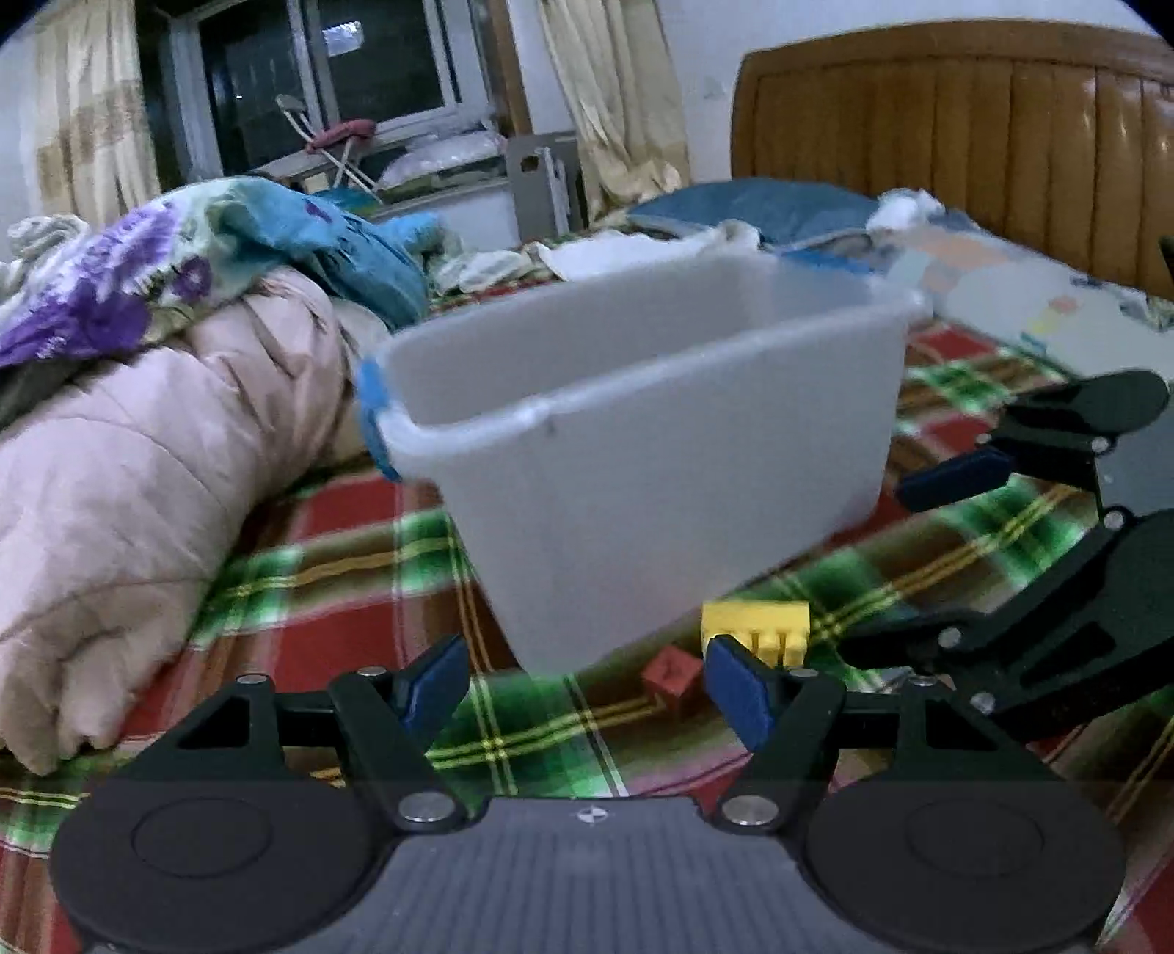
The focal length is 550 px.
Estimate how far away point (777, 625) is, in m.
0.228
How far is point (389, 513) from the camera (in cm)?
39.8
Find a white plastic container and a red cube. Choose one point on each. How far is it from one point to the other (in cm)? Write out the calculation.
White plastic container: at (629, 445), depth ≈ 19.4 cm
Red cube: at (674, 680), depth ≈ 22.0 cm
Offset in the image plane ≈ 9.6 cm
Depth offset = 22.0 - 19.4 = 2.6 cm
Straight-line distance = √(offset in the image plane² + depth offset²) = √(9.6² + 2.6²) = 9.9 cm
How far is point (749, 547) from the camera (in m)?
0.265
